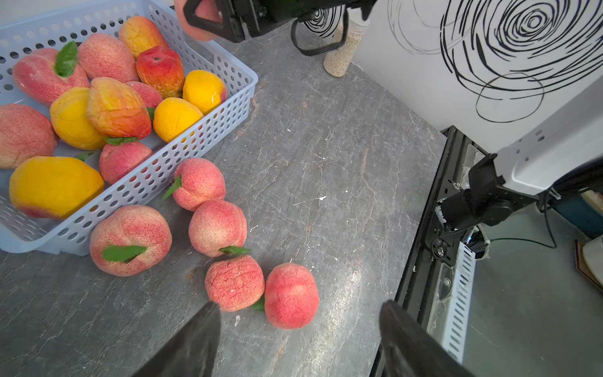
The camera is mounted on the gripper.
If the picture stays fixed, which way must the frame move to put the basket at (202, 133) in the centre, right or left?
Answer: Left
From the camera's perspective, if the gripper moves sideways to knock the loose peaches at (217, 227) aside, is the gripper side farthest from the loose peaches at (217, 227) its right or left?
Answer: Right
